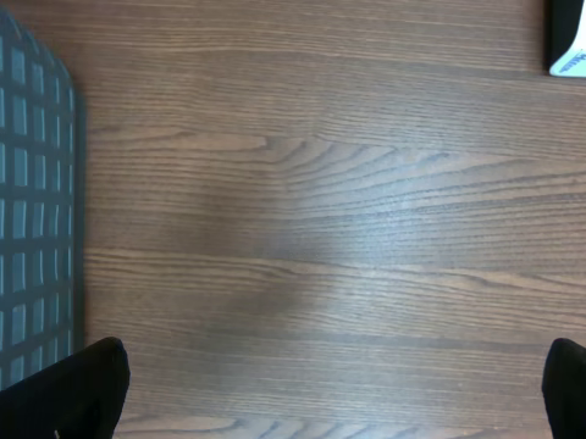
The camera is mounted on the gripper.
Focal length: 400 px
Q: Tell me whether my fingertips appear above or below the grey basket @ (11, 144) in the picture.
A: below
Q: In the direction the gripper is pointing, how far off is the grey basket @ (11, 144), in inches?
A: approx. 7.4 inches
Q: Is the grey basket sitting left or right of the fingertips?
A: left
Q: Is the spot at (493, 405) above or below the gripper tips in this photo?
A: below
